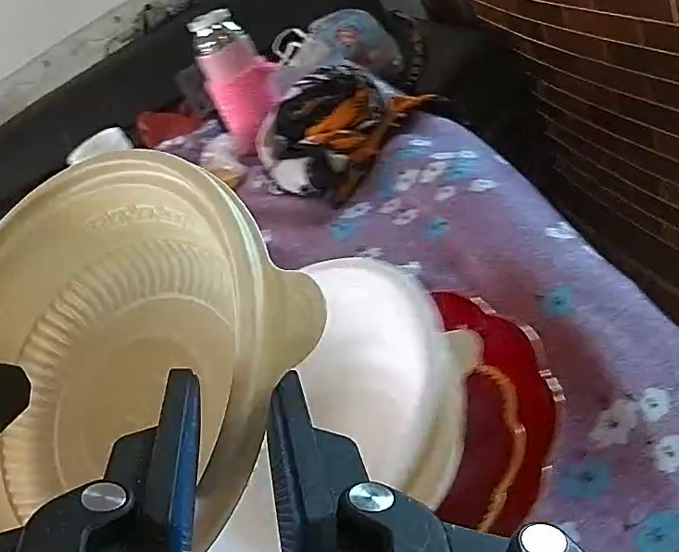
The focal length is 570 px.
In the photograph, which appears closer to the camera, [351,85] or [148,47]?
[351,85]

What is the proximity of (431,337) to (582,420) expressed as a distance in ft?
0.39

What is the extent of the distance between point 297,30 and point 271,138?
115.9 centimetres

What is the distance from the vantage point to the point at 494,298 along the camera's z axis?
0.37 m

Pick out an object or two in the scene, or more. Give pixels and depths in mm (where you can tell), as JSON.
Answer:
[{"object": "brick-fronted wooden counter", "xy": [669, 115], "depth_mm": 867}, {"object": "red plate", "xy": [500, 431], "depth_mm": 271}, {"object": "white bowl", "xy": [380, 366]}]

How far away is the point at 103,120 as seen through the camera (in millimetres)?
1631

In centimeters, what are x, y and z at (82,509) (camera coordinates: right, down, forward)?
(-3.5, 3.4, 7.1)

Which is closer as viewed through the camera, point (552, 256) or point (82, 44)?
point (552, 256)

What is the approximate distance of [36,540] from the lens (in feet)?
0.20

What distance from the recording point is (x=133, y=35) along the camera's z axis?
172.8cm

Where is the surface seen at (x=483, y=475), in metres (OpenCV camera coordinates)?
(0.072, 0.095, 0.258)

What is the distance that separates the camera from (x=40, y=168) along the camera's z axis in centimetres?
163.4

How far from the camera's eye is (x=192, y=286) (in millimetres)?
183

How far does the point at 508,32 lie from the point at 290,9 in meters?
0.72

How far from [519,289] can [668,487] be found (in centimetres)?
16.8

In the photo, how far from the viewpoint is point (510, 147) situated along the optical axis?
4.586 feet

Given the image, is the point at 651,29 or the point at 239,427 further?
the point at 651,29

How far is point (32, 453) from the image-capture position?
0.18m
